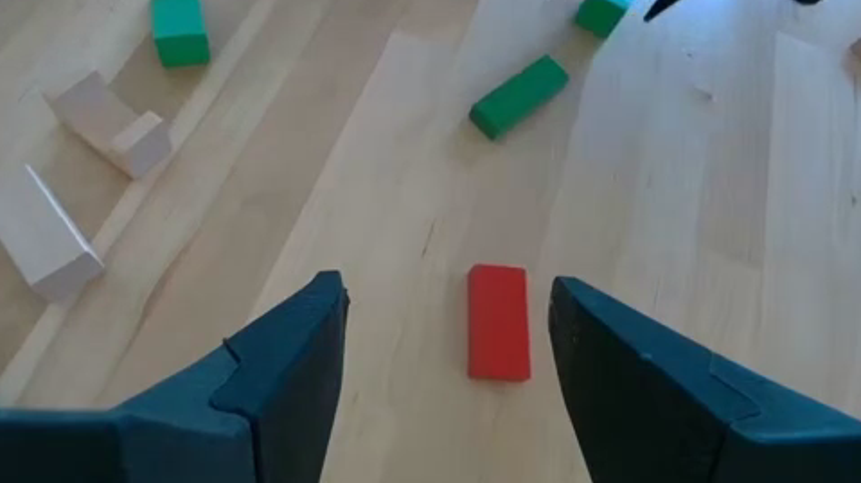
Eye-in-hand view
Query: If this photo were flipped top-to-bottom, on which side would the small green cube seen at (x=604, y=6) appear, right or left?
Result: right
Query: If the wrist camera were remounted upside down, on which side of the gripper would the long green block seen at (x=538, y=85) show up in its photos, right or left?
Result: left
